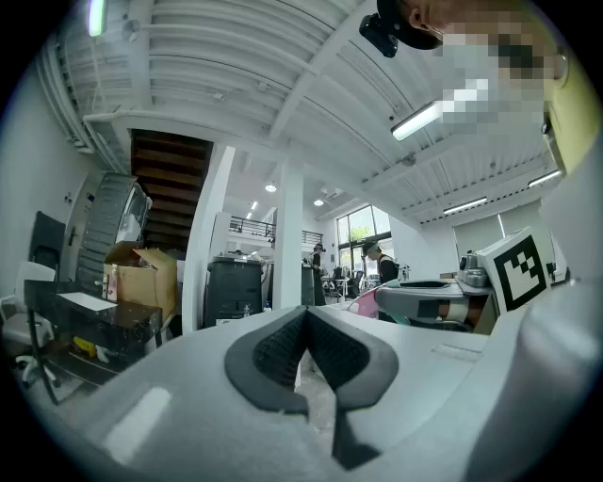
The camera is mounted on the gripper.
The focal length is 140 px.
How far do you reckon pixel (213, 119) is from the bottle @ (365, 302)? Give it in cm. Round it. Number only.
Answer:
203
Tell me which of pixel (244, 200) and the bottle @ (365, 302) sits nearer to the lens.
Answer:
bottle @ (365, 302)
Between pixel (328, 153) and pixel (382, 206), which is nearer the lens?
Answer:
pixel (328, 153)
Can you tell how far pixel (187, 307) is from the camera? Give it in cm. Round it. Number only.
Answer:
97
